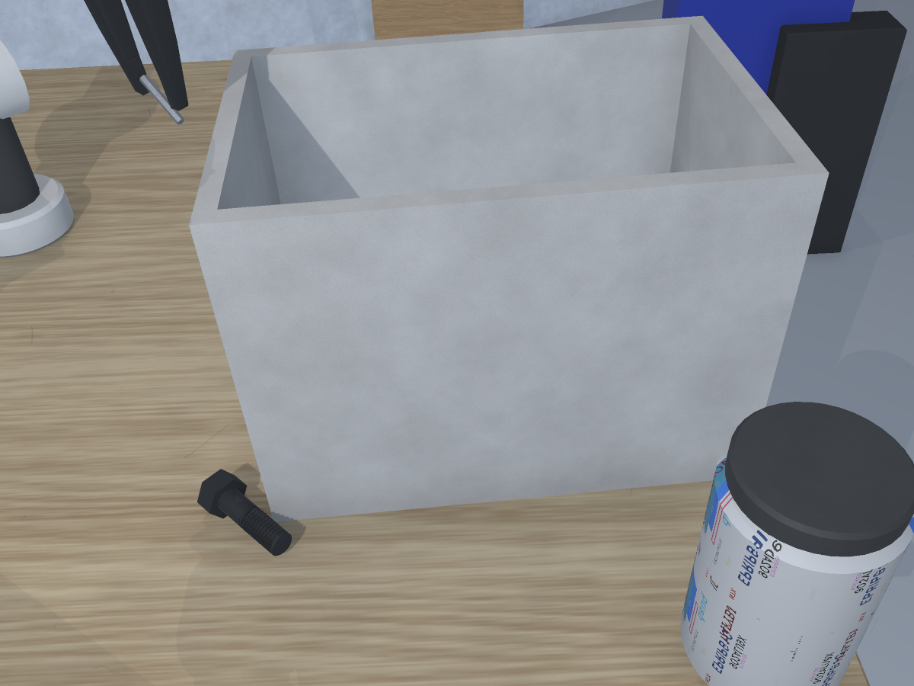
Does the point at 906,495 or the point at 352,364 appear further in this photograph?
the point at 352,364

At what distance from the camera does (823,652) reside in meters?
0.40

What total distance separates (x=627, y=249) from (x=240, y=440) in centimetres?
30.8

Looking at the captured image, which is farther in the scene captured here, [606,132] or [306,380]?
[606,132]

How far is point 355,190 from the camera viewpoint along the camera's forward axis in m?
0.61

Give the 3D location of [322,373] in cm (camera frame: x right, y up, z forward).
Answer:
(-7.2, -1.6, 46.8)

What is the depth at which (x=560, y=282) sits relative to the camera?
1.450 ft

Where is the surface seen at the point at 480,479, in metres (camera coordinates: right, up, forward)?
(0.014, -0.083, 0.536)

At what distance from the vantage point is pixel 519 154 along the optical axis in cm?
60.5

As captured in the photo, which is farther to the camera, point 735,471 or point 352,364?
point 352,364

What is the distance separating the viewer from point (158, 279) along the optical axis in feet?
2.44

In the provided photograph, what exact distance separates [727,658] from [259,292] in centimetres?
28.9

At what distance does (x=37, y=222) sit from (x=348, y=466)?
17.04 inches

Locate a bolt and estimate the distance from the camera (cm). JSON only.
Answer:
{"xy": [242, 511], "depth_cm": 52.8}

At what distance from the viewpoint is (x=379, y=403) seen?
0.49 m

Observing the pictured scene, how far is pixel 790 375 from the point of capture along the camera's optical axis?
1795mm

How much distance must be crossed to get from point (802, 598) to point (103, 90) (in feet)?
3.15

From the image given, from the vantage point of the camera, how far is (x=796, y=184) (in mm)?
416
